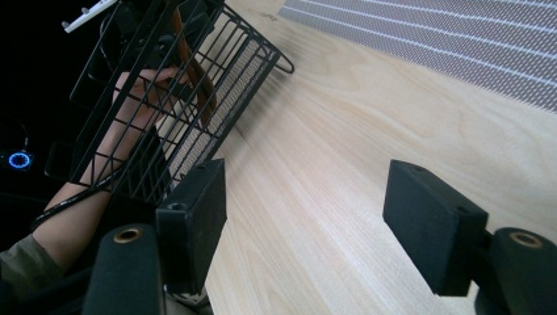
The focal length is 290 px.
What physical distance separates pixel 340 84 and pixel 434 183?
0.176 meters

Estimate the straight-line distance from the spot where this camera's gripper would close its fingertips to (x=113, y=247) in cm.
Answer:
6.9

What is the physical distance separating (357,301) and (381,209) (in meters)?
0.058

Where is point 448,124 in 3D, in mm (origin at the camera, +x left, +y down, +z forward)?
(-102, -20, 170)

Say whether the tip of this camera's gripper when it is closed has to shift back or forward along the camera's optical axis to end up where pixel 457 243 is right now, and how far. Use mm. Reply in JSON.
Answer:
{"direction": "back", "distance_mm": 45}

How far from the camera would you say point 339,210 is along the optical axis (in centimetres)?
20.4

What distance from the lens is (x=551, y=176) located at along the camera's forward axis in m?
0.131

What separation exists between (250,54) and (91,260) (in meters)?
0.423

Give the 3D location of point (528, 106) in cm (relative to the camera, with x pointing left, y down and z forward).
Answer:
(-12.8, -2.6, 14.5)

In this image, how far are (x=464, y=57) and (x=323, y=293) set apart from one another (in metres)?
0.177

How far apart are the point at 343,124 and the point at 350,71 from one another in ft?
0.159

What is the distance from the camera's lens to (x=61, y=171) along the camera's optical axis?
3.768 ft

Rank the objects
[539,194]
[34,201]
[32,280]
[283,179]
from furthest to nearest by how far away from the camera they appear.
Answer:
[34,201] → [32,280] → [283,179] → [539,194]

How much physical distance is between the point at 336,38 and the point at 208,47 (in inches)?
11.58

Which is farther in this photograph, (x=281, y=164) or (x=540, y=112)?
(x=281, y=164)

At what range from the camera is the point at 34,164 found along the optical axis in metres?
1.079

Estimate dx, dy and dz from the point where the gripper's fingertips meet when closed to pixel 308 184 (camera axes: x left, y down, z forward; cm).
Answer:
(-1.5, 1.5, 12.0)

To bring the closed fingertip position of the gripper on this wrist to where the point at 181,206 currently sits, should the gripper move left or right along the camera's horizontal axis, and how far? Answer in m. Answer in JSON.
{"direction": "left", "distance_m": 0.032}

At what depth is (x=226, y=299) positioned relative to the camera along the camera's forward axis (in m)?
0.256

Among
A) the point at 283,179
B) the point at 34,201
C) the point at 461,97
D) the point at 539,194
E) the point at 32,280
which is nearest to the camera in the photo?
the point at 539,194

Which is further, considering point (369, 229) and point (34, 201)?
point (34, 201)

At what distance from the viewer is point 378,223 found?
181 millimetres

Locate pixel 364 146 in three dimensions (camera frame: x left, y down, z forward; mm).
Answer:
(-62, -8, 206)

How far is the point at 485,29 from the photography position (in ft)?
0.566

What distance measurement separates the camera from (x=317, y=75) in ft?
0.878

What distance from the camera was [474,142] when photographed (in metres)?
0.157

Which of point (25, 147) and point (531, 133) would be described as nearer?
point (531, 133)
